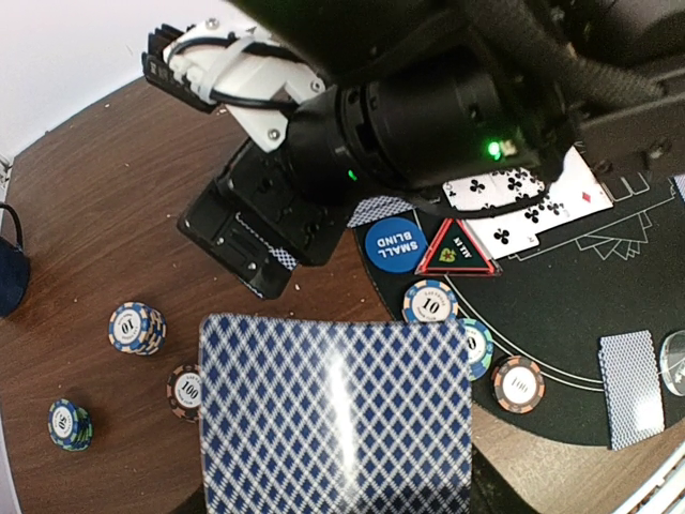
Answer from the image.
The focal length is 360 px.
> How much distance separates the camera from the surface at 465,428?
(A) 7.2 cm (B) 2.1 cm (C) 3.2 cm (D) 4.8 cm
A
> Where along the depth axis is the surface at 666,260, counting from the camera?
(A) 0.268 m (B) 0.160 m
A
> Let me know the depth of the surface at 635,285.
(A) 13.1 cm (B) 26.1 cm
B
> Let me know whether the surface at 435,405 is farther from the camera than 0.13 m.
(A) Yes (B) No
B
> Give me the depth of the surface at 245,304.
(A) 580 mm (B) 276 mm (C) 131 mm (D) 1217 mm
B
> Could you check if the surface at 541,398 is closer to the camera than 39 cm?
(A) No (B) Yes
B
